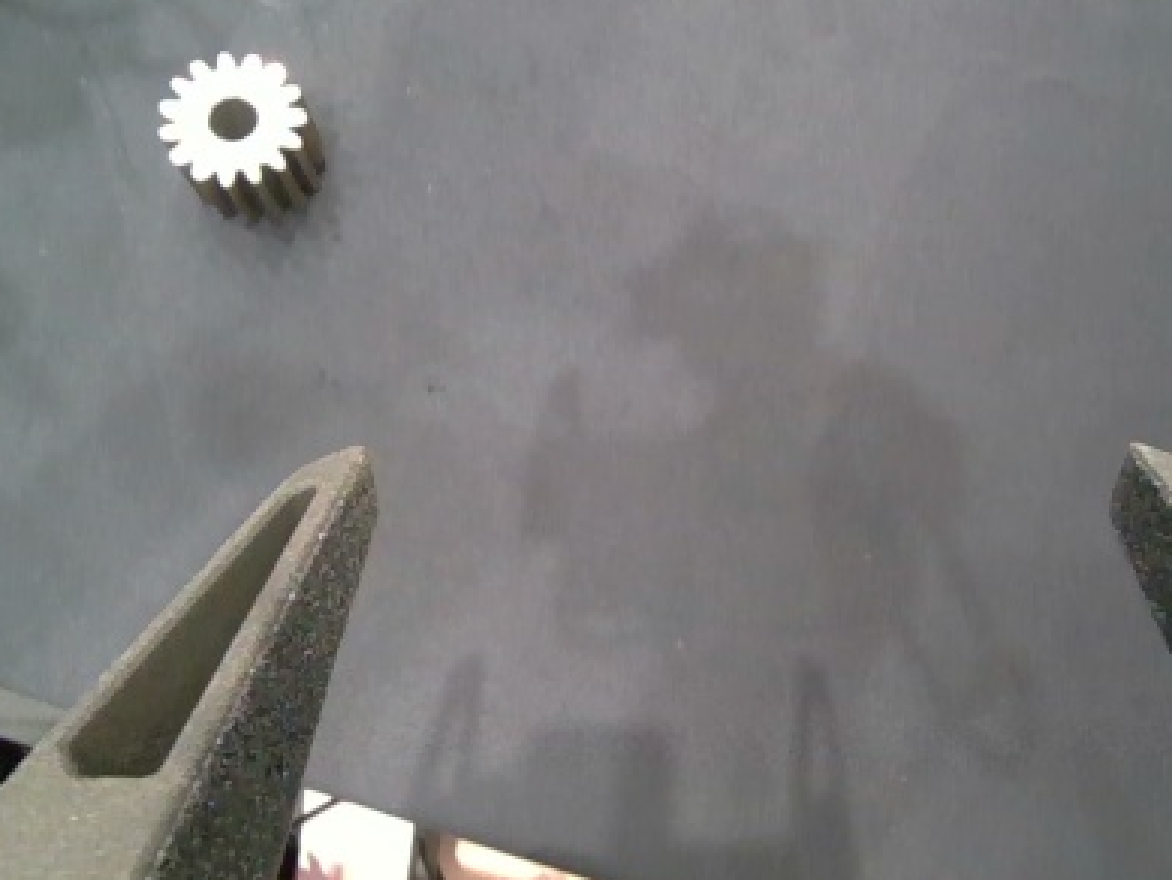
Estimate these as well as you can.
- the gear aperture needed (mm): 41
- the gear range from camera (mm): 293
